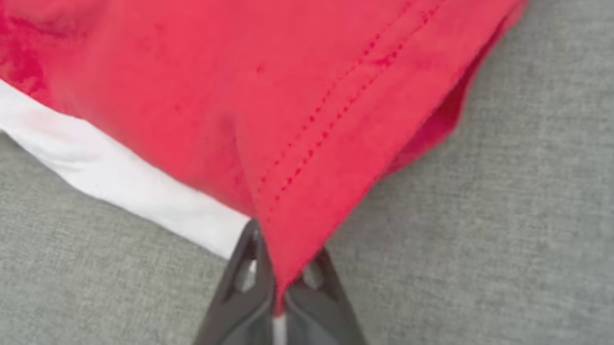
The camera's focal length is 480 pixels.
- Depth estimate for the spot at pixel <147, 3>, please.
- 14.8 cm.
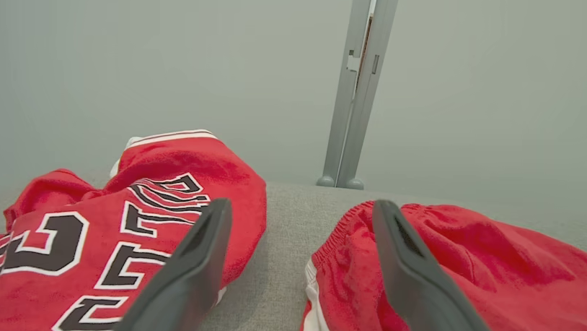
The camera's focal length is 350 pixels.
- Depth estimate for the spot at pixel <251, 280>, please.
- 27.8 cm.
